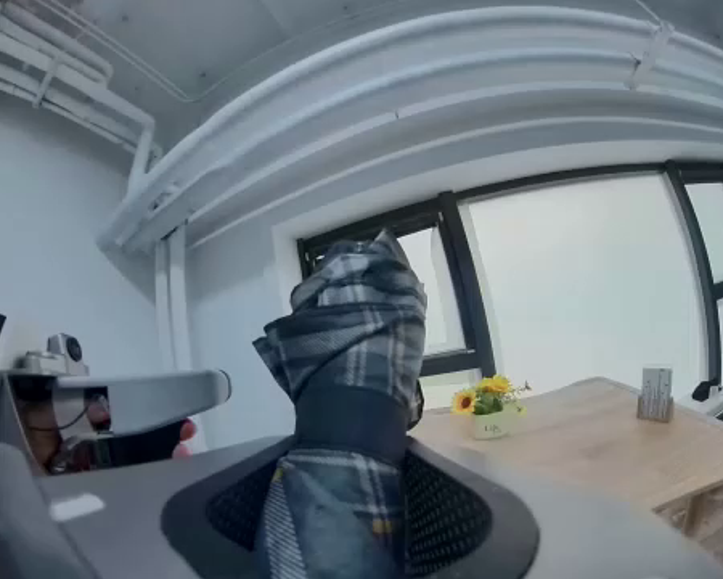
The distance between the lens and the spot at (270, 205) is 1.31 m.
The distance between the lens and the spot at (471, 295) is 1.15 m.
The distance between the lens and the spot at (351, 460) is 0.07 m.
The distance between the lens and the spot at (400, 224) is 1.34 m.
